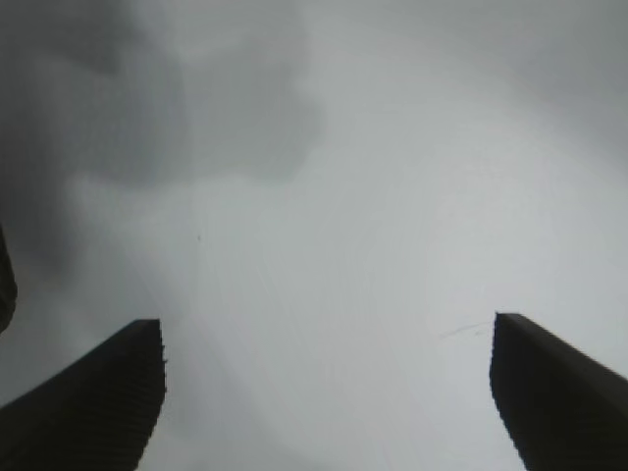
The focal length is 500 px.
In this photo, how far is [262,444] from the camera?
32.7 centimetres

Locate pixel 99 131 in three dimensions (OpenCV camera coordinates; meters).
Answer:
(-0.123, -0.052, 0.285)

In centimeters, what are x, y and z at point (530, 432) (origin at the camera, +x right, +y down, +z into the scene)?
(4.3, 4.2, 10.3)

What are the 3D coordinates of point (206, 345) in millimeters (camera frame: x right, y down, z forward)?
(-69, 76, 314)

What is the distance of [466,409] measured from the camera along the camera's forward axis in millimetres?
318

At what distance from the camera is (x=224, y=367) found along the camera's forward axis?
0.317 meters

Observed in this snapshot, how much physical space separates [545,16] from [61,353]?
0.349 meters

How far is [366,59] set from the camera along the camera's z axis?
277mm

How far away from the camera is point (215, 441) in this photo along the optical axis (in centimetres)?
32.8

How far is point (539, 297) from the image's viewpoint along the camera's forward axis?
11.96 inches

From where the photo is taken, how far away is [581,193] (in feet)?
0.960

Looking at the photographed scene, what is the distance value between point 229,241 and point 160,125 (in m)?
0.077

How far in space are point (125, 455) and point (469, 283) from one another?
0.240 meters

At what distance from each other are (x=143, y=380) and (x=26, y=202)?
234mm

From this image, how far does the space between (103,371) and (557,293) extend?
0.279 metres

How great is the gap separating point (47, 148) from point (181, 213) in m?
0.083

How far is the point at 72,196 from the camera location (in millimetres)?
295

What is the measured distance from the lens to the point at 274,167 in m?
0.288
